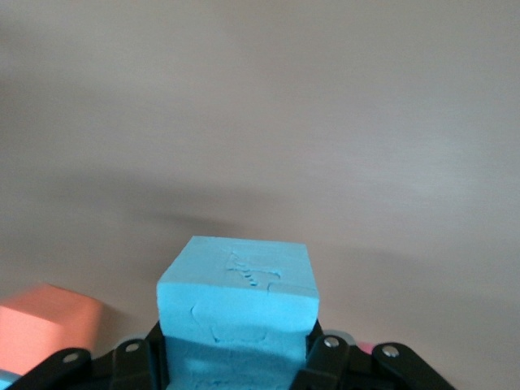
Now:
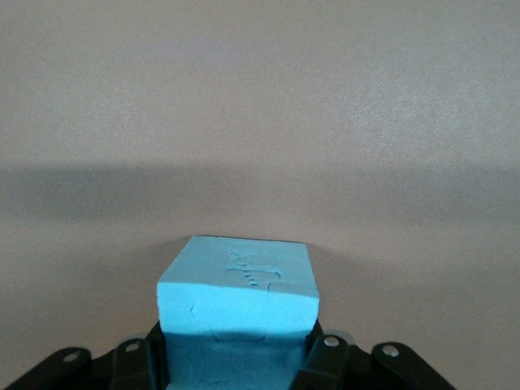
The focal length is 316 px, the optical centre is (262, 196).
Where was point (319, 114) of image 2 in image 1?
[111, 179]
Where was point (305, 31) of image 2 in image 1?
[109, 139]
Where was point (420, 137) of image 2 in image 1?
[157, 199]
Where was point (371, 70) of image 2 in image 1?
[137, 162]
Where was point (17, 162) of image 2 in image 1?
out of view
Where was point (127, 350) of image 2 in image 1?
on the gripper
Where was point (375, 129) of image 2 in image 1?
[136, 191]
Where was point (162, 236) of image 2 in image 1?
[31, 225]
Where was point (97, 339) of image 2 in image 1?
out of view
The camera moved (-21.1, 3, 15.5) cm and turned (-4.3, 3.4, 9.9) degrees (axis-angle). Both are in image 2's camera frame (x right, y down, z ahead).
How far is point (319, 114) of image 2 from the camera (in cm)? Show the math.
Same point in image 1: (111, 179)
Lens distortion: small
Corrected for the turn = (111, 179) rotated by (4.3, -3.4, -9.9) degrees = (84, 183)
Disparity in x = 84 - 319 = -235 px
Pixels from centre = 84 - 262 = -178 px
Depth = (focal length × move right - pixels from centre × move ahead) / disparity = (316 × (-21.1) - (-178) × 15.5) / (-235) = (-6667.6 - (-2759)) / (-235) = -3908.6 / (-235) = 16.6 cm
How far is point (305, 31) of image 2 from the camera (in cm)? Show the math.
Same point in image 1: (109, 139)
Lens distortion: small
Corrected for the turn = (109, 139) rotated by (4.3, -3.4, -9.9) degrees = (73, 142)
Disparity in x = 73 - 305 = -232 px
Pixels from centre = 73 - 262 = -189 px
Depth = (focal length × move right - pixels from centre × move ahead) / disparity = (316 × (-21.1) - (-189) × 15.5) / (-232) = (-6667.6 - (-2929.5)) / (-232) = -3738.1 / (-232) = 16.1 cm
